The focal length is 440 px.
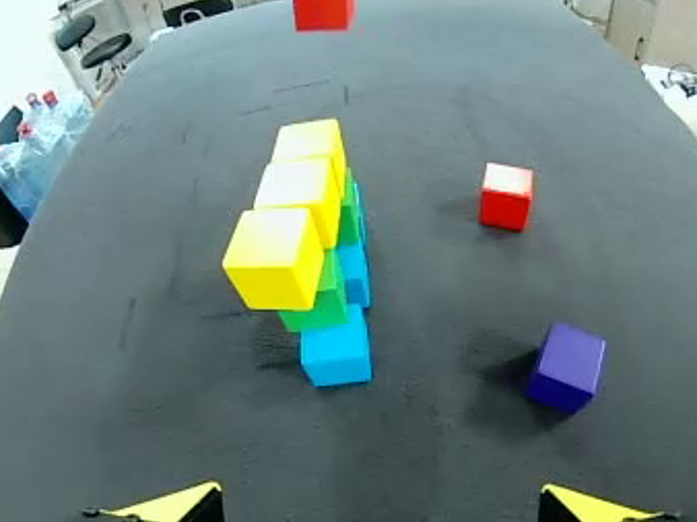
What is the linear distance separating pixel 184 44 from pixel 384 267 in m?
0.568

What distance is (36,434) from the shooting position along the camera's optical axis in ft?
0.746

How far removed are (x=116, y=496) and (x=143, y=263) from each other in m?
0.170

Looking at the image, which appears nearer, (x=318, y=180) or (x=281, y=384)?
(x=318, y=180)

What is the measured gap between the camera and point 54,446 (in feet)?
0.721

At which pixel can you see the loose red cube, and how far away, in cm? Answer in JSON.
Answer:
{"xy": [504, 194], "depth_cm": 24.9}

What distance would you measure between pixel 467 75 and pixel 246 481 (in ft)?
1.322

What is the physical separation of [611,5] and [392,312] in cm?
225.9

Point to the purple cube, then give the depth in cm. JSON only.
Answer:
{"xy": [566, 362], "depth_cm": 17.8}

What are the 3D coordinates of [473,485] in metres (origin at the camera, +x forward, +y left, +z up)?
(0.177, -0.058, -0.104)

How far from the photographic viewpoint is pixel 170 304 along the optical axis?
27.4cm

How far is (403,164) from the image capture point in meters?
0.323

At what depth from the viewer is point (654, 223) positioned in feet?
0.848

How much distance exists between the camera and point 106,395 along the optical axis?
23.8cm

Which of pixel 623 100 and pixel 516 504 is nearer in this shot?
pixel 516 504

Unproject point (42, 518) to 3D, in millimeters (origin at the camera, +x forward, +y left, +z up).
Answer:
(189, 202, -151)

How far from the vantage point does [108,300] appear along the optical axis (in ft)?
0.943

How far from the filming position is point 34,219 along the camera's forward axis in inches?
15.25

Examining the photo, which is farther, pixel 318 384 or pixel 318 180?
pixel 318 384
